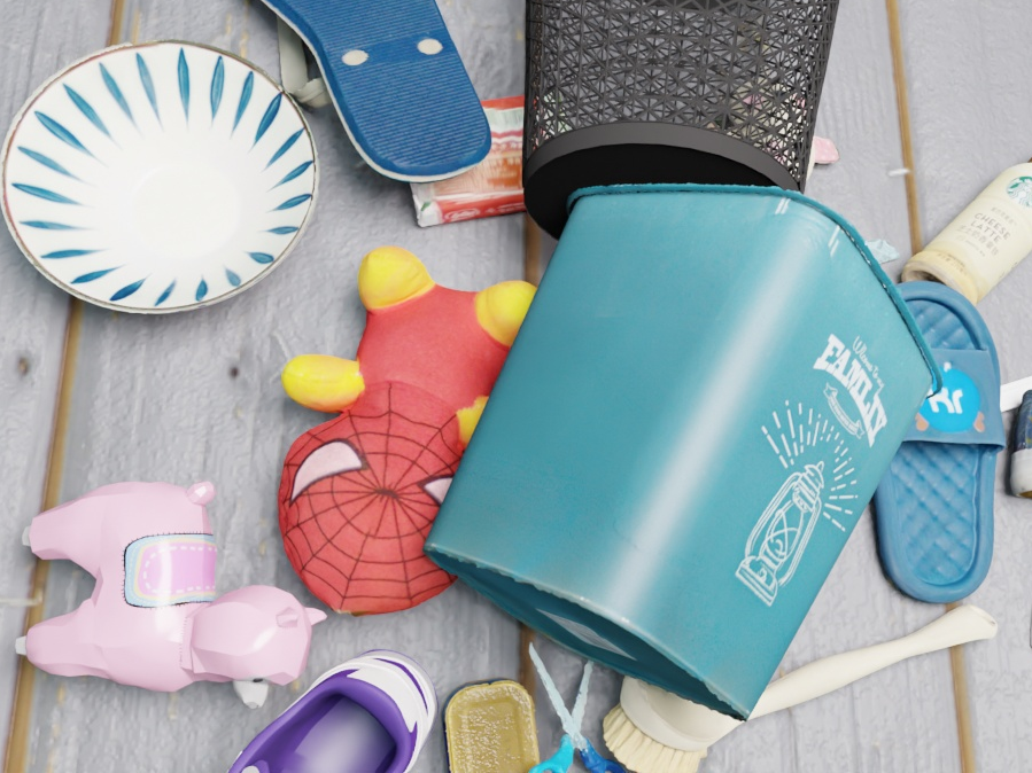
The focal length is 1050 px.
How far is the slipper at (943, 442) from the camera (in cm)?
69.1
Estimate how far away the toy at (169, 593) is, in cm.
57.4
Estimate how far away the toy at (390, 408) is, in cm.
62.2
